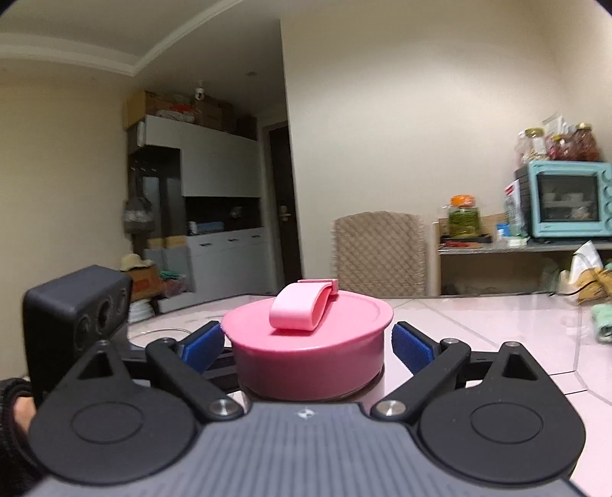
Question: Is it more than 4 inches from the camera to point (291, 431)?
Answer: no

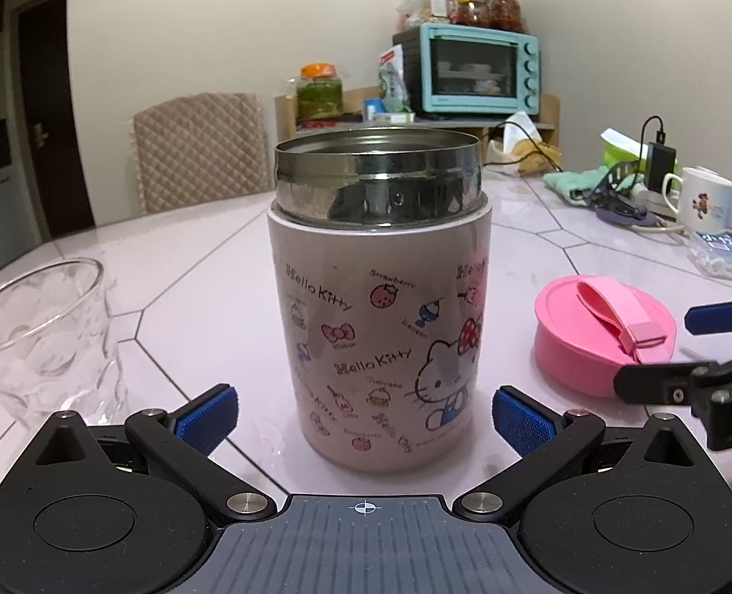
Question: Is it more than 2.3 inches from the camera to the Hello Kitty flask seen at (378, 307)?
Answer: yes

